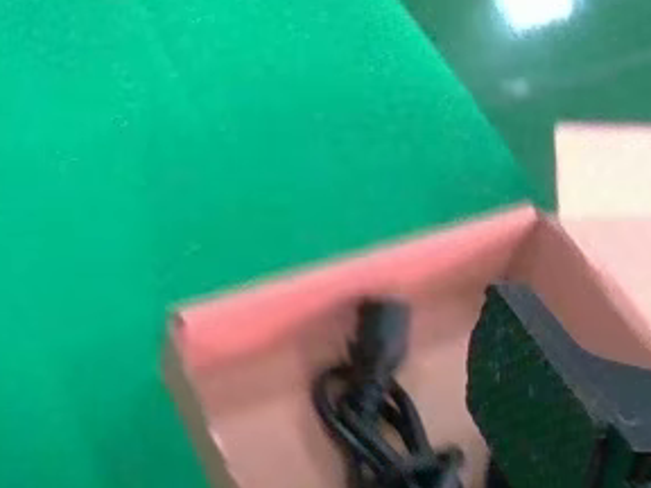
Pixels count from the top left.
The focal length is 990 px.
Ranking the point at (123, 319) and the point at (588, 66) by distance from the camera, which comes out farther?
the point at (588, 66)
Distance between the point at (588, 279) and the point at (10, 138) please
29 cm
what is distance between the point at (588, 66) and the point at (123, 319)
121 cm
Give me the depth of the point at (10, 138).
51 cm
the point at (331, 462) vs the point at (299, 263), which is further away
the point at (299, 263)
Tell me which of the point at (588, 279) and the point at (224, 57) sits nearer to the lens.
the point at (588, 279)
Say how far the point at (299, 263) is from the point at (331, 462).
11 cm
